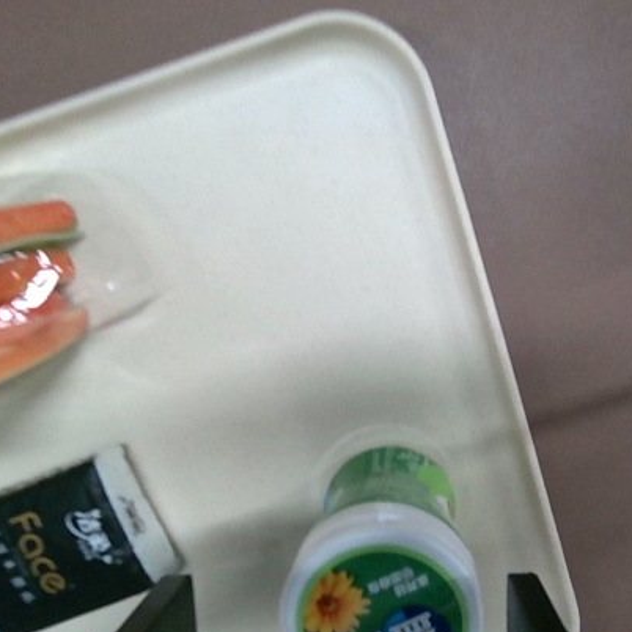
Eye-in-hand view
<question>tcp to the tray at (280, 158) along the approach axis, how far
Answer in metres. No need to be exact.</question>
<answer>0.08 m</answer>
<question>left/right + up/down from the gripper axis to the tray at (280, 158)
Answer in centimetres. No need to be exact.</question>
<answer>Left 3 cm, up 12 cm</answer>
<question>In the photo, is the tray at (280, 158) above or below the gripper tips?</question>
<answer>Above</answer>
